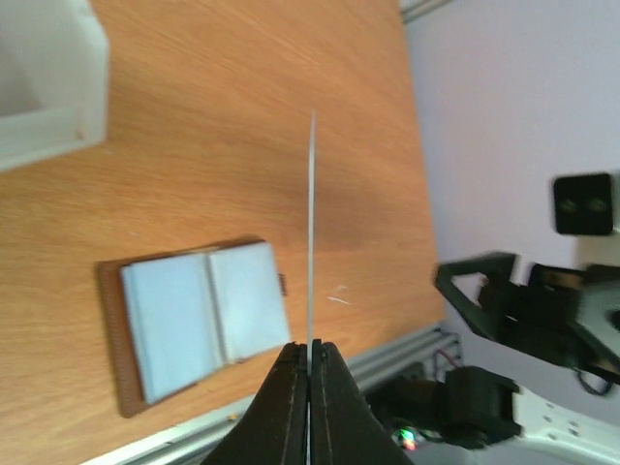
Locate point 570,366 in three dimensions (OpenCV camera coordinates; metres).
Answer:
(0.160, 0.083, 0.228)

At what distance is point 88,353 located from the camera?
23.9 centimetres

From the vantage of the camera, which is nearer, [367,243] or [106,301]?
[106,301]

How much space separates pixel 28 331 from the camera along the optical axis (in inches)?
8.51

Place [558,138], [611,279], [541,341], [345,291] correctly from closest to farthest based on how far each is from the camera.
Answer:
[611,279], [541,341], [345,291], [558,138]

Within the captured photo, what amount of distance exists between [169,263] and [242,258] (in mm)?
69

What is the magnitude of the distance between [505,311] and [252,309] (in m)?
0.201

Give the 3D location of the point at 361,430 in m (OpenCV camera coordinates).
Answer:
(0.008, 0.030, 0.056)

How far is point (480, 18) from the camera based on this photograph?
78.6cm

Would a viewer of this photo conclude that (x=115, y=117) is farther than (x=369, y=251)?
No

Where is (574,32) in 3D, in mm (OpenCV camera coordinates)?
(487, -359, 683)

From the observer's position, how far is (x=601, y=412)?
0.638 metres

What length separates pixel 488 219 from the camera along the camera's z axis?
745mm

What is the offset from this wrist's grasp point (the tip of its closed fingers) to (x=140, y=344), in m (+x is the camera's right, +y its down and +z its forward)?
(-0.114, 0.044, 0.162)

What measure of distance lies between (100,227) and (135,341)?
0.266 feet

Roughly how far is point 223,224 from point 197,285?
0.065 metres

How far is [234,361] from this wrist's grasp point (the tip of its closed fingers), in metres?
0.245

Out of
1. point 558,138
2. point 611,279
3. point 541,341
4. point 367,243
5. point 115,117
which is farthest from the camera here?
point 558,138

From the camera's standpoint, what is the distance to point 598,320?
16.3 centimetres

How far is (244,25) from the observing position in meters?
0.410

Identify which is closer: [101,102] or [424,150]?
[101,102]

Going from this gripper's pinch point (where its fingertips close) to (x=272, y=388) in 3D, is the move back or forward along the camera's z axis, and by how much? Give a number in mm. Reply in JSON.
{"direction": "back", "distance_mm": 26}

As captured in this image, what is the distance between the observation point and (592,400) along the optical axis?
0.646 meters

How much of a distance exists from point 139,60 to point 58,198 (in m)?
0.133

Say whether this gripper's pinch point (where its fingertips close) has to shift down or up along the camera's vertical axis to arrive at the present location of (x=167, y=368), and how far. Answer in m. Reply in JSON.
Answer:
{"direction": "down", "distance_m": 0.065}

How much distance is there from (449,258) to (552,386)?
0.947ft

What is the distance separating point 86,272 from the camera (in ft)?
0.806
